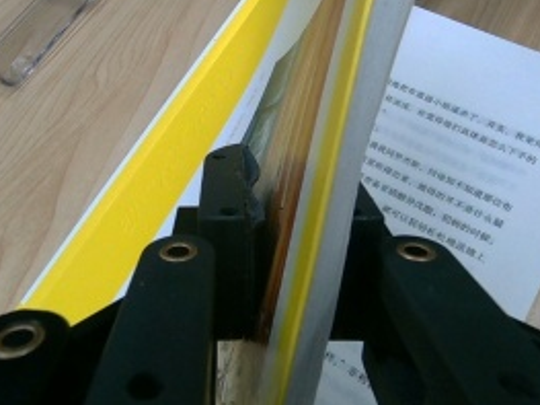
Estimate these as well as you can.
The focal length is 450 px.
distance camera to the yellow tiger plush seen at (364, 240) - No yellow tiger plush in view.
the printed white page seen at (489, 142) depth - 18.2cm.
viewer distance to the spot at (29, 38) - 27.2cm.
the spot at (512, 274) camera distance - 15.6cm.
